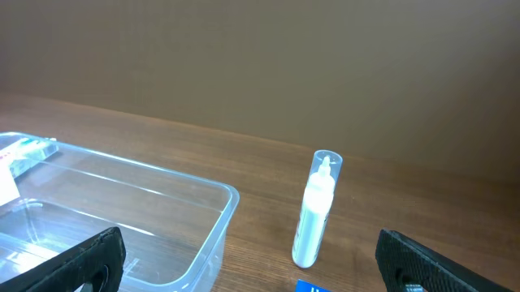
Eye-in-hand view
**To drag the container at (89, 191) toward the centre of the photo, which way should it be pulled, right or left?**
Right.

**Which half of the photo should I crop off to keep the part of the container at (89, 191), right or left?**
Right.

